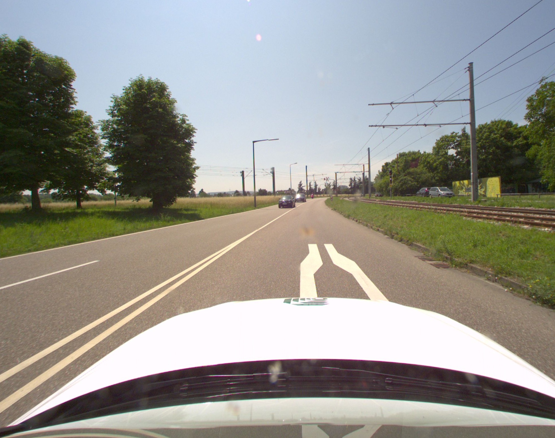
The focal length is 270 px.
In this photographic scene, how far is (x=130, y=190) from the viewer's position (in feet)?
74.0

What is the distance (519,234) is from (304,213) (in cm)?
1816

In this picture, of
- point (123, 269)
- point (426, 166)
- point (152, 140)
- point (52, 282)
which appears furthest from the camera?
point (426, 166)

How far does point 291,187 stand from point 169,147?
1719 inches

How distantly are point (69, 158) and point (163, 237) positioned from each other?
12154 mm

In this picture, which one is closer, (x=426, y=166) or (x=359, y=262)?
(x=359, y=262)

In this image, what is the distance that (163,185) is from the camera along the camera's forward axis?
68.9 feet

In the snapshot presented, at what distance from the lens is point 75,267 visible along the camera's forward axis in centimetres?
678

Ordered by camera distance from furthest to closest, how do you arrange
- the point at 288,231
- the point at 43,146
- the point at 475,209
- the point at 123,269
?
the point at 43,146 → the point at 475,209 → the point at 288,231 → the point at 123,269

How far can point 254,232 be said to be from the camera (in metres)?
11.9

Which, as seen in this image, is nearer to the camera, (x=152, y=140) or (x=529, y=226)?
(x=529, y=226)

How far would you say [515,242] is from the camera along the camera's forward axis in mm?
5460

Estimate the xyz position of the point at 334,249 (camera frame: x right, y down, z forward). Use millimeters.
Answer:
(1683, 855, 7703)

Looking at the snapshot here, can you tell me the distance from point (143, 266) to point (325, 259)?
13.8 ft

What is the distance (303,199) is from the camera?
51790 millimetres

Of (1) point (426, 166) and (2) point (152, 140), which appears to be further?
(1) point (426, 166)

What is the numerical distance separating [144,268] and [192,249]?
2.23m

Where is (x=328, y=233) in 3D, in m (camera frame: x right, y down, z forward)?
(2.16, 0.59, 11.06)

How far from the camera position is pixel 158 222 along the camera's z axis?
16.8 m

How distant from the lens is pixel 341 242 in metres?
8.90

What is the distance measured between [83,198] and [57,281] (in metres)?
28.4

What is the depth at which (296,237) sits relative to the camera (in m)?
10.0

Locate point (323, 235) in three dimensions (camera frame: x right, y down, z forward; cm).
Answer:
(183, 64, 1045)
